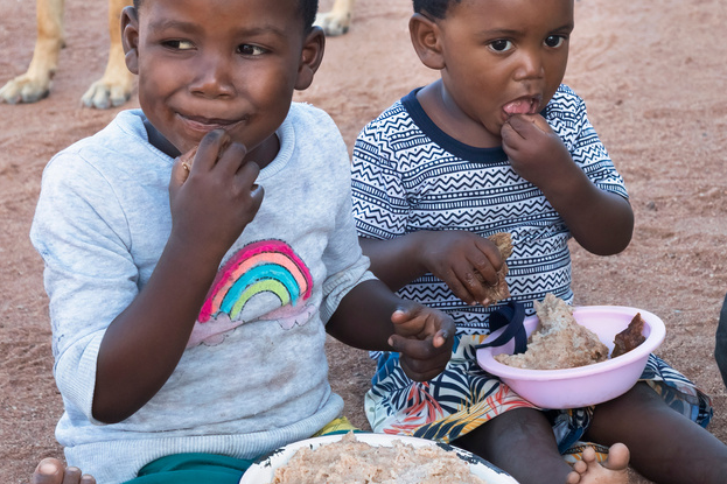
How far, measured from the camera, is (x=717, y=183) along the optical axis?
3729 mm

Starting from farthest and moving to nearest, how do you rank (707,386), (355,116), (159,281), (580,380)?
1. (355,116)
2. (707,386)
3. (580,380)
4. (159,281)

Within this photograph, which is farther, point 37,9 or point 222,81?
point 37,9

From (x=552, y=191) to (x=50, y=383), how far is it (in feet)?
4.08

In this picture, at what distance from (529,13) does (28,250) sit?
1.82m

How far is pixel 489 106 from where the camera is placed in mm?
2458

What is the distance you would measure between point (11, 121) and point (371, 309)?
2.63 meters

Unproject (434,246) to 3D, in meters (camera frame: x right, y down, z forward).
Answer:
(0.14, 0.01, 2.41)

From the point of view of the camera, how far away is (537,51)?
2.41 m

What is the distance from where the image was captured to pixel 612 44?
4807 millimetres

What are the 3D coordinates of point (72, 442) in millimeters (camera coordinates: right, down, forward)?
(-485, 336, 2258)

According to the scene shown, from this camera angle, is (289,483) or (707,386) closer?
(289,483)

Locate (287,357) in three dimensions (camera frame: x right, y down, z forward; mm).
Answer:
(-128, 199, 2257)

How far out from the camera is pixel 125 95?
468 centimetres

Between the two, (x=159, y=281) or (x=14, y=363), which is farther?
(x=14, y=363)

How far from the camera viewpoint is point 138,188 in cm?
212

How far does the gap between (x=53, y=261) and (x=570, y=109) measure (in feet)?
3.71

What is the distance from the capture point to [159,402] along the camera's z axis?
7.26 feet

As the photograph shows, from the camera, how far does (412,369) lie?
2.26m

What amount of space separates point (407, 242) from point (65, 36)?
3.39m

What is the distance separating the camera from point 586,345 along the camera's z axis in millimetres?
2461

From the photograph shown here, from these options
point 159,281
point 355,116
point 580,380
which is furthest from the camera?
point 355,116

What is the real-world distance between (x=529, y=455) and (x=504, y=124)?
63cm
